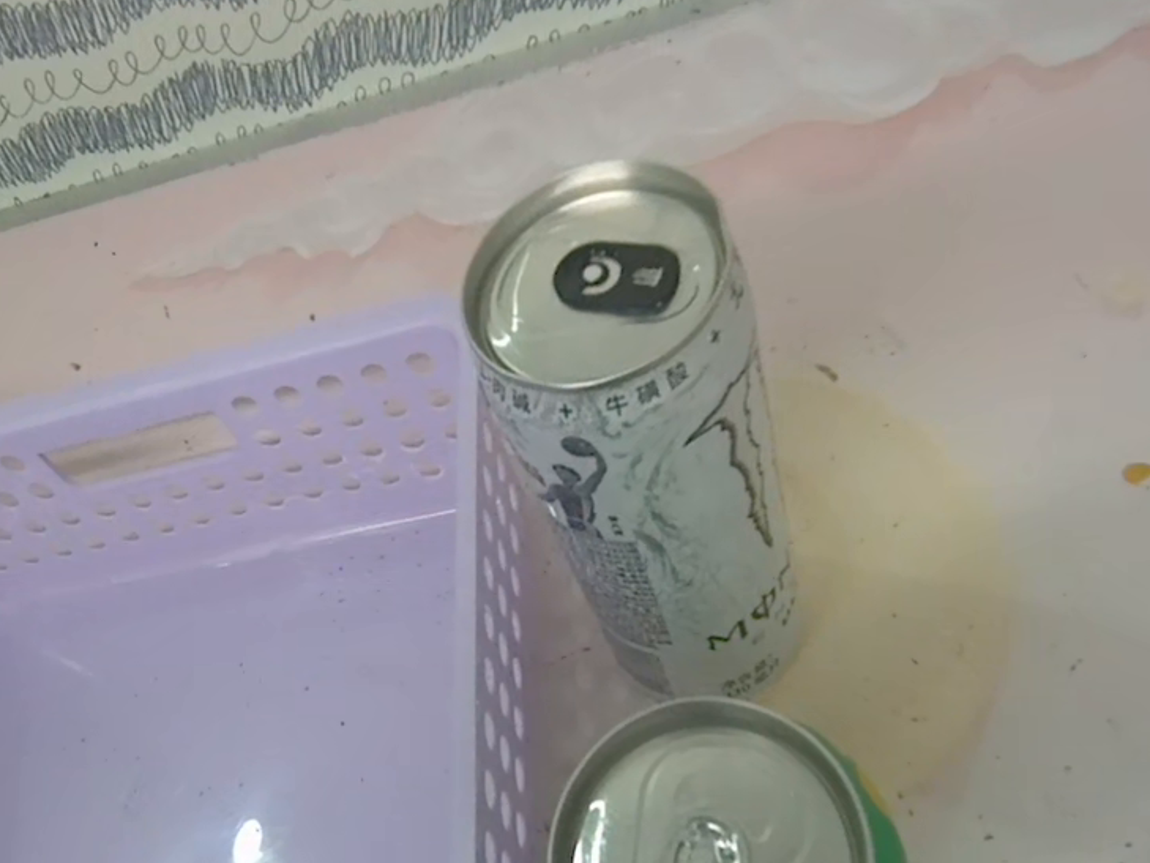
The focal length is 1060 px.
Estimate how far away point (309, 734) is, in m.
0.353
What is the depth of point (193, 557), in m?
0.401
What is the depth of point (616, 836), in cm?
18.8
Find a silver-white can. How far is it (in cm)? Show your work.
Position in the image: (608, 289)
Edges: (517, 462), (769, 410)
Span in the image = sqrt((769 - 517)^2 + (462 - 410)^2) = 257 px
Physical span ≈ 5.3 cm
Distance from the camera = focal length * physical span / span in the image = 1060 * 5.3 / 257 = 21.9 cm
